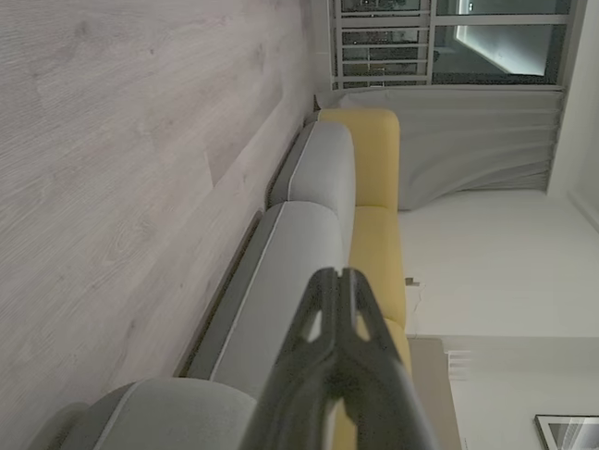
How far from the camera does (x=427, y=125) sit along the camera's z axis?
12.138 ft

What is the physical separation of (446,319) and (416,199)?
5.053 ft

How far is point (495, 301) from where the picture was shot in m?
2.68

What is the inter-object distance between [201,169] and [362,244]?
1.50m

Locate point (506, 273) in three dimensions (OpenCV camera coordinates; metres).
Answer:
(1.382, 0.325, 2.910)

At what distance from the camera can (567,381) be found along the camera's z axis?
2.46m

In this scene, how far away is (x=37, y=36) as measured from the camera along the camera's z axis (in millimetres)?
701

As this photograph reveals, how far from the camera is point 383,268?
8.057 feet

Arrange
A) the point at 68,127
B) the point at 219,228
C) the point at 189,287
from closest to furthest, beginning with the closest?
the point at 68,127, the point at 189,287, the point at 219,228

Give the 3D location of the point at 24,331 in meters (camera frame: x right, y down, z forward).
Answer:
(-0.390, 0.151, 0.681)

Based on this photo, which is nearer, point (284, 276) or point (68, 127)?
point (68, 127)

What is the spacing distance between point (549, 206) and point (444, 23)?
5.916 feet

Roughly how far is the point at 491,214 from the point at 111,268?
3.38 metres

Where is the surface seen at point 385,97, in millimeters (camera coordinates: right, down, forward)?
(700, -1038, 3639)

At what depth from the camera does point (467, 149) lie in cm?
376.5

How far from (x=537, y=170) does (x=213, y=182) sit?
3411mm

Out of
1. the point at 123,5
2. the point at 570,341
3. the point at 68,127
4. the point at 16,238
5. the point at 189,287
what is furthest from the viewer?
the point at 570,341

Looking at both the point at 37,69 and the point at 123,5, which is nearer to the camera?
the point at 37,69

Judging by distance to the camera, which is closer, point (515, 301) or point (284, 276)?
point (284, 276)

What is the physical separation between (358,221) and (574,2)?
2.58 meters

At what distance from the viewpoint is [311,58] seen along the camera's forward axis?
3.48 meters

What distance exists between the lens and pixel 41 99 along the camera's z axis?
28.06 inches

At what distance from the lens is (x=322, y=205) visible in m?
1.95
